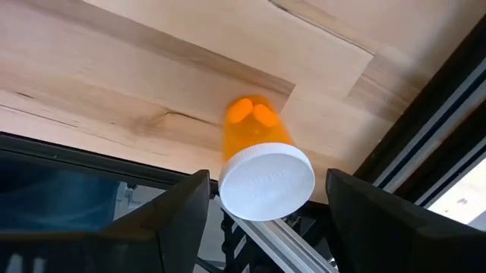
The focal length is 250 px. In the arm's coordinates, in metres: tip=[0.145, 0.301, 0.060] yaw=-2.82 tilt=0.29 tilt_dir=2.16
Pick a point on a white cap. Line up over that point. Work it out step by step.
White cap: at (267, 182)
Going straight down, the gripper lands at: (271, 172)
Gap right in the image ≈ -0.002 m
Gap up in the image ≈ -0.006 m
Image right, in the arm's axes = (cos(yaw), sin(yaw)) = (cos(-2.82), sin(-2.82)) = (-0.949, -0.316)
Image up, in the arm's axes = (-sin(yaw), cos(yaw)) = (0.316, -0.949)
Move = gap right · image right + gap up · image up = -0.002 · (-0.949, -0.316) + (-0.006) · (0.316, -0.949) = (0.000, 0.006) m
Target = tip + move = (0.145, 0.301) + (0.000, 0.006) = (0.145, 0.307) m
Distance to move = √(0.000² + 0.006²) = 0.006 m
Already lined up (within 0.02 m)? 0.006 < 0.02, so yes
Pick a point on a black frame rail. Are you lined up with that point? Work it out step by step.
Black frame rail: at (425, 130)
Going straight down, the gripper lands at: (271, 172)
Gap right in the image ≈ 0.123 m
Gap up in the image ≈ -0.022 m, after correcting for the viewing angle (in raw pixels, the point is above the landing spot)
Image right, in the arm's axes = (cos(yaw), sin(yaw)) = (cos(-2.82), sin(-2.82)) = (-0.949, -0.316)
Image up, in the arm's axes = (-sin(yaw), cos(yaw)) = (0.316, -0.949)
Move = gap right · image right + gap up · image up = 0.123 · (-0.949, -0.316) + (-0.022) · (0.316, -0.949) = (-0.124, -0.018) m
Target = tip + move = (0.145, 0.301) + (-0.124, -0.018) = (0.021, 0.283) m
Distance to move = √((-0.124)² + (-0.018)²) = 0.125 m
Lined up (within 0.02 m)? 0.125 ≥ 0.02, so no
